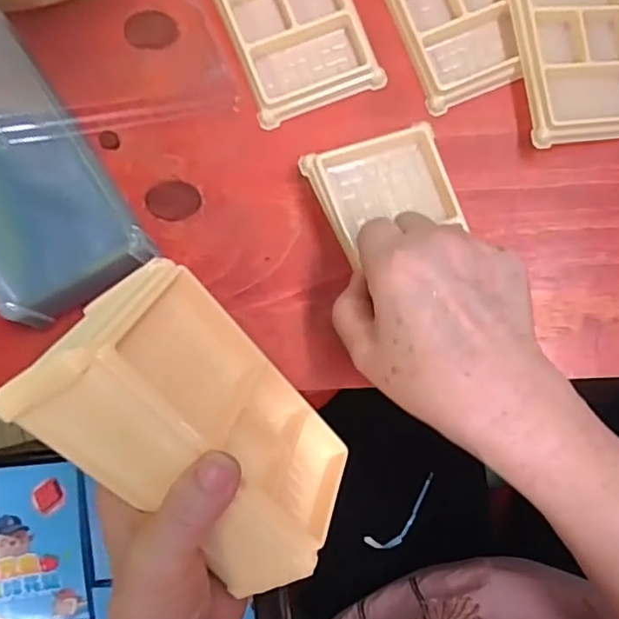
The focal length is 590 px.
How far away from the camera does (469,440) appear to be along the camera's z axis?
0.251 m

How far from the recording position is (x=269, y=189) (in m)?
0.388

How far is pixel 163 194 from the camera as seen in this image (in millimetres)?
393

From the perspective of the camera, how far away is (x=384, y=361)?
27.3 centimetres

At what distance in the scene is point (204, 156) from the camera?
1.299 feet

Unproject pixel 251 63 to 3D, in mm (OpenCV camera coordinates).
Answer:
(-28, -140, 391)

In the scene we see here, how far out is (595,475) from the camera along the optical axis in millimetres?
240

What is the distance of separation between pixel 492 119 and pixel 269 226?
15.6 centimetres

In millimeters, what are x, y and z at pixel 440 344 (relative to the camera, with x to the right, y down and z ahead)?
(59, 16, 254)

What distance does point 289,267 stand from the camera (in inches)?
14.97

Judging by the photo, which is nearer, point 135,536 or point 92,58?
point 135,536

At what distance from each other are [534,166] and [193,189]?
0.697 feet

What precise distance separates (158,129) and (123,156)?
0.086 feet

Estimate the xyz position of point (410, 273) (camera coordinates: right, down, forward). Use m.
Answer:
(0.047, -0.015, 0.265)

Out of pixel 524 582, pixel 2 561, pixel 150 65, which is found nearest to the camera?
pixel 524 582

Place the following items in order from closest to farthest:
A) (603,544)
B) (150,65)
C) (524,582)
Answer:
(603,544)
(524,582)
(150,65)

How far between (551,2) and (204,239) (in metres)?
0.262

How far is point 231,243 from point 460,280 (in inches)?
6.55

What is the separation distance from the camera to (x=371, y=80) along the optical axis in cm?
38.8

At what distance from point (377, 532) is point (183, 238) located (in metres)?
0.272

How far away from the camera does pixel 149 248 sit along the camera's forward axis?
35.6cm

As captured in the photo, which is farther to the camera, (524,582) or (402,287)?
(524,582)

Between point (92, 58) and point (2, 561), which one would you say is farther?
point (2, 561)
